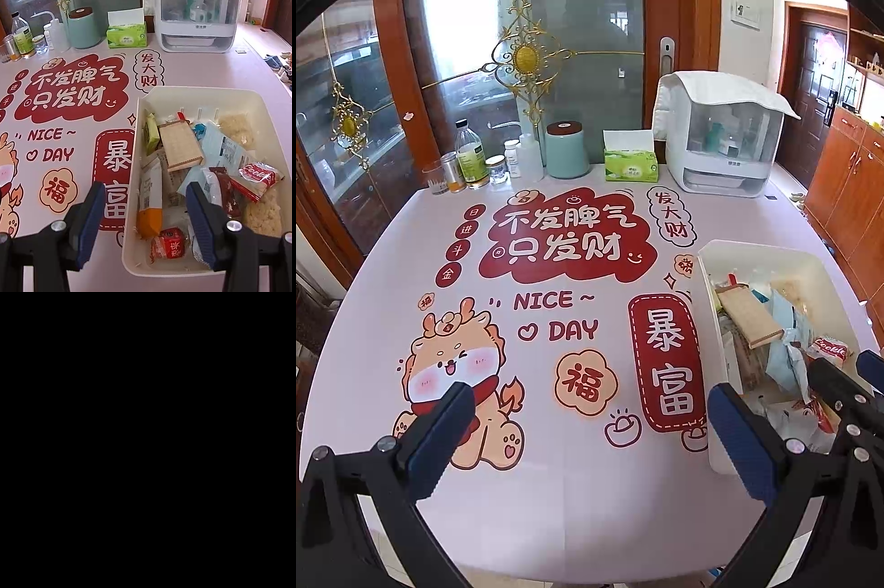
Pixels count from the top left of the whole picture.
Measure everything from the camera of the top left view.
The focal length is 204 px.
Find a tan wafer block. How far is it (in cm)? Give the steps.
Position in the image: (180, 147)
Edges: (164, 148), (197, 140)
Size in pixels = √((197 - 164)² + (148 - 140)²) = 34 px
Real size ≈ 5.5 cm
Distance from the camera = focal length · real size / size in pixels = 204 · 5.5 / 34 = 33.0 cm
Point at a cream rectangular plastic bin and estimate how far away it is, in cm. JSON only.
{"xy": [261, 104], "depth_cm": 34.7}
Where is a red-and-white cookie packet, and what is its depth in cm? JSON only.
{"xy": [256, 177], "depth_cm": 26.1}
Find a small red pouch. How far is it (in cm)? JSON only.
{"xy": [170, 246], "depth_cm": 25.3}
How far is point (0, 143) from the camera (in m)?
0.419
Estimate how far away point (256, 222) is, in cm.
23.3
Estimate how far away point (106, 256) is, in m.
0.274
